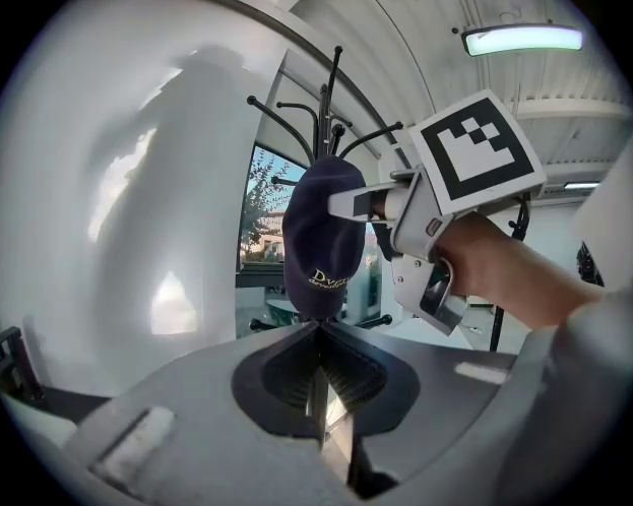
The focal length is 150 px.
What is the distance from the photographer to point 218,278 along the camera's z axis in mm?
373

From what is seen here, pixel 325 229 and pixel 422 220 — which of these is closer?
pixel 422 220

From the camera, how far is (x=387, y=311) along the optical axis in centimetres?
157.0

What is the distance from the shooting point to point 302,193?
7.39 inches

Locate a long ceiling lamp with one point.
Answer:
(517, 38)

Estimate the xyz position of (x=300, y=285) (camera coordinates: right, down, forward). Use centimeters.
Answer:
(-2.5, 5.0, 23.5)

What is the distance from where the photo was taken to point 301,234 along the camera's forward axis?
201mm

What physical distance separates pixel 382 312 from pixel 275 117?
1844mm

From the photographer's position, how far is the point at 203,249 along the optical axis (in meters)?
0.347

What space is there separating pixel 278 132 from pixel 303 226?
0.847m

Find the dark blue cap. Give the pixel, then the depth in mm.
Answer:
(320,231), 194 mm

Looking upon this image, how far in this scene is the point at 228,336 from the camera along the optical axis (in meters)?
0.375

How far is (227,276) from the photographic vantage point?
388 millimetres

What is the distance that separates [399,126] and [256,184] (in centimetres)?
65.8

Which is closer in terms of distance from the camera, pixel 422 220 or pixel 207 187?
pixel 422 220

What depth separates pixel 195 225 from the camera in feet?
1.090

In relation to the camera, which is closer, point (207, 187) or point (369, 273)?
point (207, 187)

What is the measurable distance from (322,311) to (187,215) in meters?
0.397

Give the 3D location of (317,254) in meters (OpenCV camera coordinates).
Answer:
(0.001, 0.002, 0.201)
